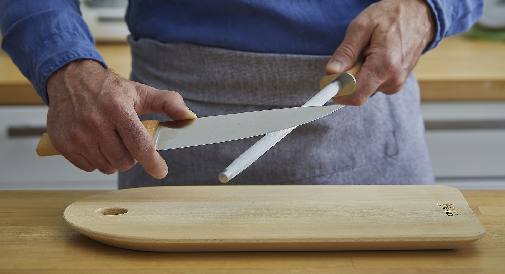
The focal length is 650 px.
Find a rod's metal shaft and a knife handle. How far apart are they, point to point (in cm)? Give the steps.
Rod's metal shaft: pixel (274, 135), depth ≈ 66.3 cm
Knife handle: pixel (51, 151), depth ≈ 69.5 cm
Offset in the image plane ≈ 23.8 cm
Depth offset = 69.5 - 66.3 = 3.2 cm
Distance = √(offset in the image plane² + depth offset²) = √(23.8² + 3.2²) = 24.0 cm
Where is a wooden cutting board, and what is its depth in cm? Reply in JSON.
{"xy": [278, 219], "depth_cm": 64.1}
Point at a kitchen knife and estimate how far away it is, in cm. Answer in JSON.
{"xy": [218, 128], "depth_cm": 67.0}
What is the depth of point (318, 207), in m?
0.668
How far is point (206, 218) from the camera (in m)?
0.648
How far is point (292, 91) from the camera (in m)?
0.807
